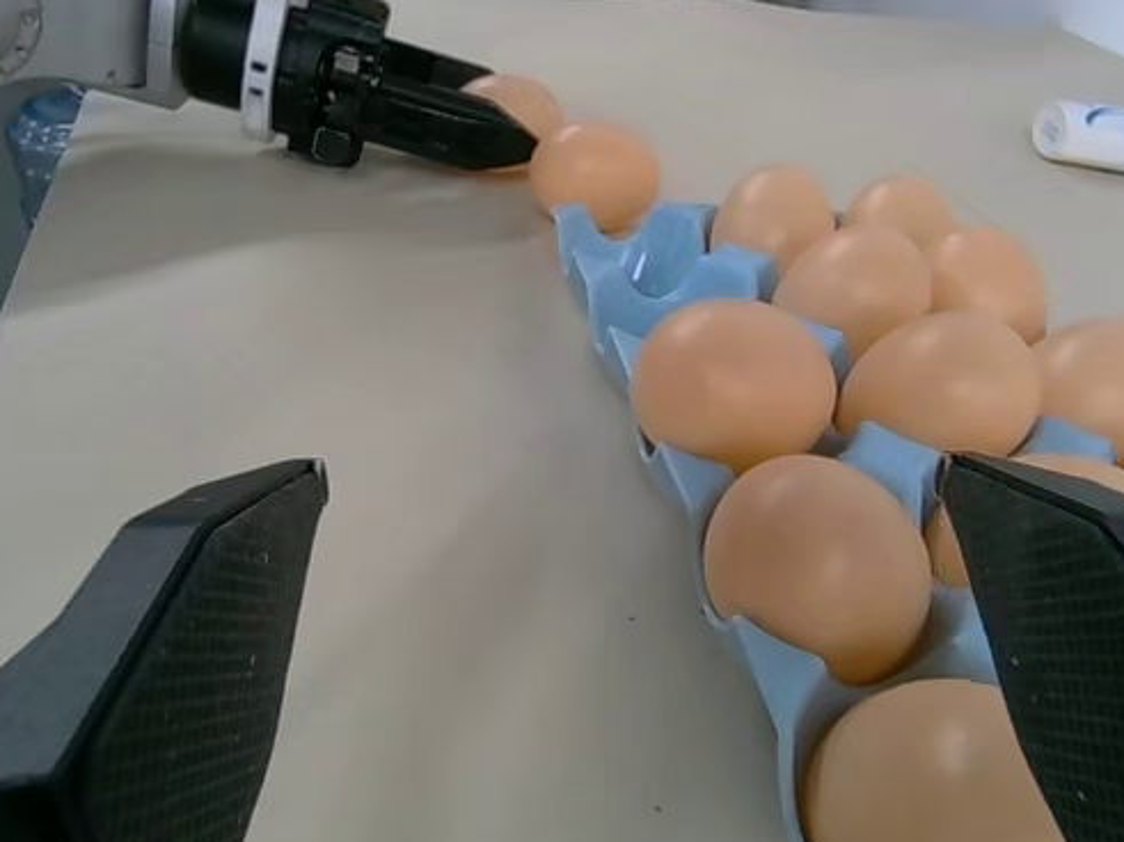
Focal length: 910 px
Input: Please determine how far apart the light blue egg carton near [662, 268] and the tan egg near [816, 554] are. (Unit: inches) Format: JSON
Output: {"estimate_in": 6.0}
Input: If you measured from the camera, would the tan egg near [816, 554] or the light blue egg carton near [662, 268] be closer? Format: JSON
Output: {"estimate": "tan egg"}
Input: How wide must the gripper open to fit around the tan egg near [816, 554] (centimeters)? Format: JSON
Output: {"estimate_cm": 4.3}
